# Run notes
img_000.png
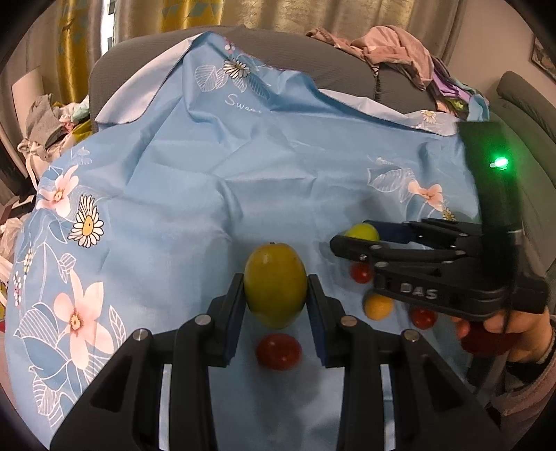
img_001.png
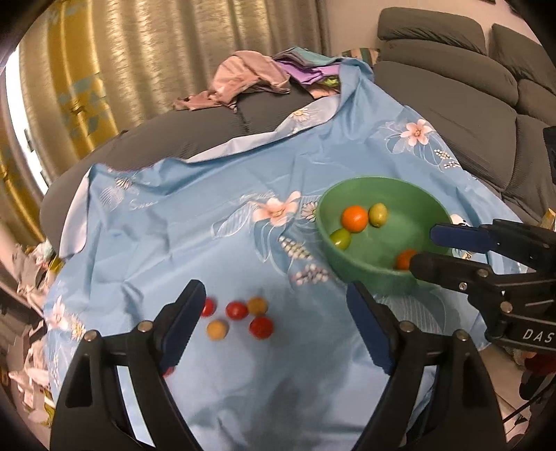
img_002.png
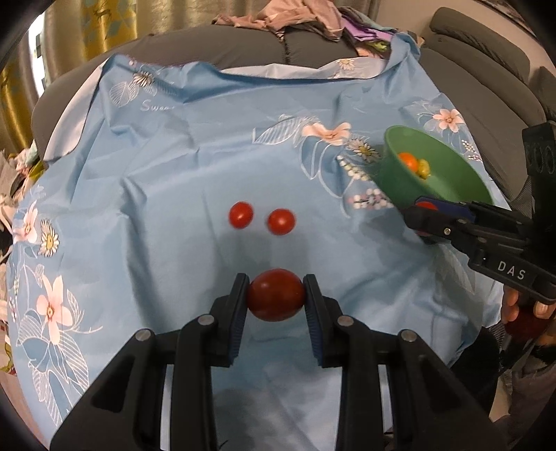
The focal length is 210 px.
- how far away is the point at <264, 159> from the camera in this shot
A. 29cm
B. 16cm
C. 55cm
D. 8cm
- A.
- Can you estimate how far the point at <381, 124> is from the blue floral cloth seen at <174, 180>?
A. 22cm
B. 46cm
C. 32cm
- B.
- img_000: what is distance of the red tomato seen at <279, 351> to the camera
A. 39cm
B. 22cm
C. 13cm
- C.
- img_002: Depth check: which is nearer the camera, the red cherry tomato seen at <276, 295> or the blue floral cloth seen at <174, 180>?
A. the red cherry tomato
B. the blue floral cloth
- A.
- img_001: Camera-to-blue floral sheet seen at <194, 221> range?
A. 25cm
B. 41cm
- B.
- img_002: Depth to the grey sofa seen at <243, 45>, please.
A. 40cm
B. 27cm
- A.
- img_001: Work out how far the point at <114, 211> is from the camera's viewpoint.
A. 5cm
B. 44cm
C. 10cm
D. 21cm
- B.
